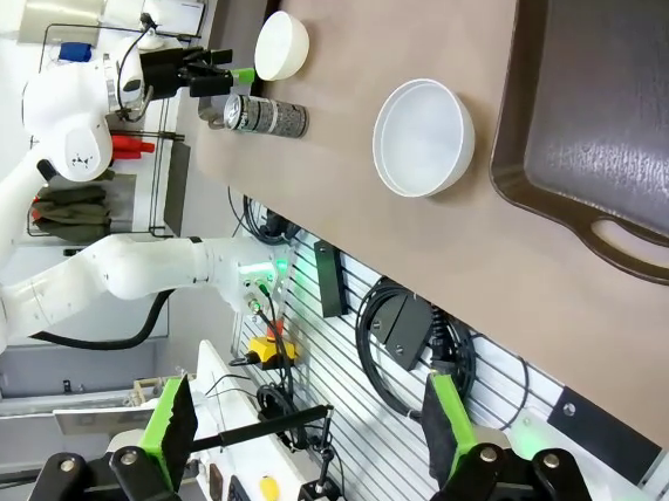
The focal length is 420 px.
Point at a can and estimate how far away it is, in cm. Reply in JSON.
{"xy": [260, 115], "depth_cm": 57.4}
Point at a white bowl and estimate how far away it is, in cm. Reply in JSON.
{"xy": [424, 131], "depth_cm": 41.9}
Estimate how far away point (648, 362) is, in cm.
23.5
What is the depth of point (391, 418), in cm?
67.8
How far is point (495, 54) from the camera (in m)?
0.339
